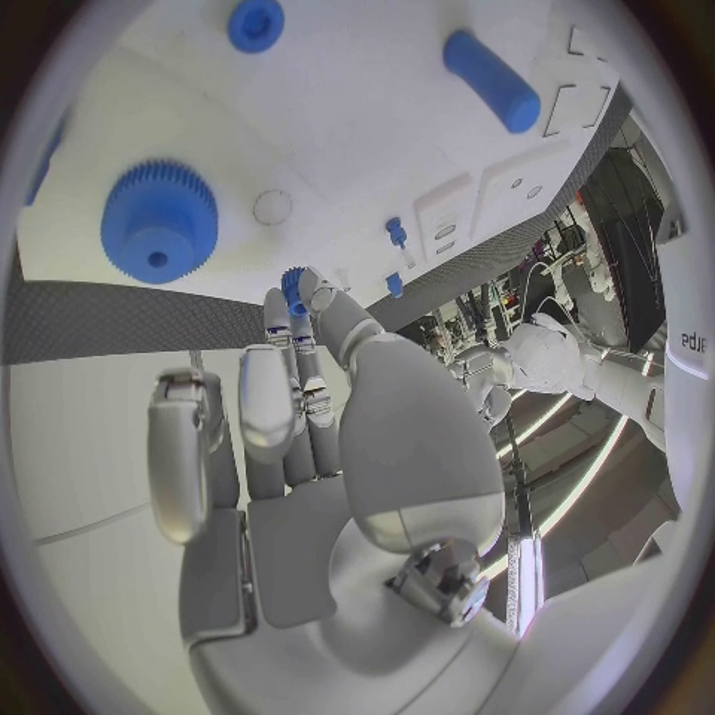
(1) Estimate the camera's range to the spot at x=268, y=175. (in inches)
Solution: approx. 3.2in
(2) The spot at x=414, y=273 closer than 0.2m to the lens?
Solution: no
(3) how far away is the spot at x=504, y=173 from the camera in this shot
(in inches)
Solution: approx. 4.7in
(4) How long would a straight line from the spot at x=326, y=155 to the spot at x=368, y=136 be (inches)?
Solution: approx. 0.9in
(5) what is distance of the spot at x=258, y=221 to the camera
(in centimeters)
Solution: approx. 10.6cm
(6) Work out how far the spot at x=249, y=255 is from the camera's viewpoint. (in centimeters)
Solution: approx. 12.9cm
